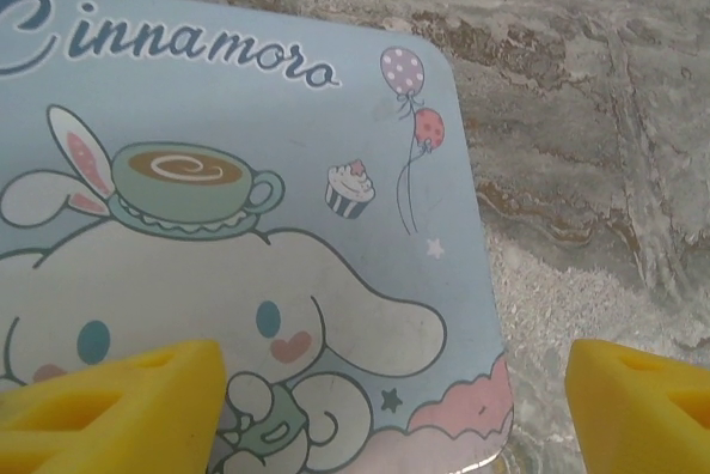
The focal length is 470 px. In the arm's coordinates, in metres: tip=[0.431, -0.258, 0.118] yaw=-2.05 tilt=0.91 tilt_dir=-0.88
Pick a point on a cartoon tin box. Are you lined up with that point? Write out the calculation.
Cartoon tin box: pixel (245, 180)
Where the gripper would land if lowered straight down: (351, 367)
Error right in the picture ≈ -0.030 m
Error up in the picture ≈ 0.043 m
Picture right, in the arm's axes = (cos(yaw), sin(yaw)) = (cos(-2.05), sin(-2.05)) = (-0.461, -0.887)
Picture up, in the arm's axes = (-sin(yaw), cos(yaw)) = (0.887, -0.461)
Move = error right × picture right + error up × picture up = -0.030 × (-0.461, -0.887) + 0.043 × (0.887, -0.461) = (0.052, 0.007) m
Goal = tip + move = (0.431, -0.258) + (0.052, 0.007) = (0.483, -0.251) m
Distance to move = √(0.052² + 0.007²) = 0.052 m
Lined up (within 0.02 m)? 0.052 ≥ 0.02, so no
